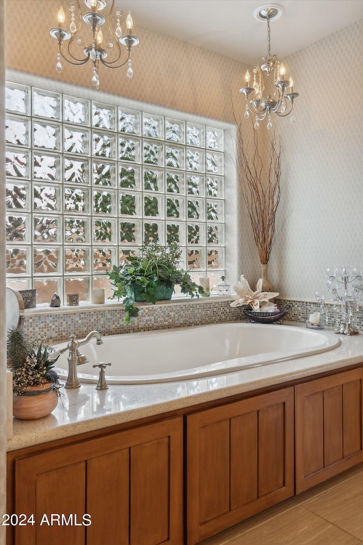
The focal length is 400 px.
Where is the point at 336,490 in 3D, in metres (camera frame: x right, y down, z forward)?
(0.80, 1.13, 2.10)

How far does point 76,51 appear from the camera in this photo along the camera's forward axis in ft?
8.96

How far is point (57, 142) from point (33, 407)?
2.00 m

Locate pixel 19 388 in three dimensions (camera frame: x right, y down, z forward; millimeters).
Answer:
(-532, 380, 1323)

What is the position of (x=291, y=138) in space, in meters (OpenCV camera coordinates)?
(0.95, -1.16, 3.50)

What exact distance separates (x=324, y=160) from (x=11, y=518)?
3068 millimetres

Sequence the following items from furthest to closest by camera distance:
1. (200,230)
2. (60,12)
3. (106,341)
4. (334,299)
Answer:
1. (200,230)
2. (334,299)
3. (106,341)
4. (60,12)

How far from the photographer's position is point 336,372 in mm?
2160

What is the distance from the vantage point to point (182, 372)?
1850 millimetres

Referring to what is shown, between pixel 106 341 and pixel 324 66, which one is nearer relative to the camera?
pixel 106 341

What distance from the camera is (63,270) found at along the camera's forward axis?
9.19ft

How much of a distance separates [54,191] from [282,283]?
2053 millimetres

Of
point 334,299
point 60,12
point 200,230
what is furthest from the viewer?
point 200,230

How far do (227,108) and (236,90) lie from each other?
0.20m

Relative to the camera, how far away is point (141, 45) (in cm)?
299

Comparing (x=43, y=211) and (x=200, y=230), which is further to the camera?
(x=200, y=230)

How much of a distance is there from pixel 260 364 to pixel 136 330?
3.61 feet

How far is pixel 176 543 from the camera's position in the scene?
1.55m

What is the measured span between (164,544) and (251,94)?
3362 mm

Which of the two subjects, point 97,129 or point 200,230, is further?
point 200,230

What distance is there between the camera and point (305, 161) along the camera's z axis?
3.37 m

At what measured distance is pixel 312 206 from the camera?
3.32m

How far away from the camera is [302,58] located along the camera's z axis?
3381mm
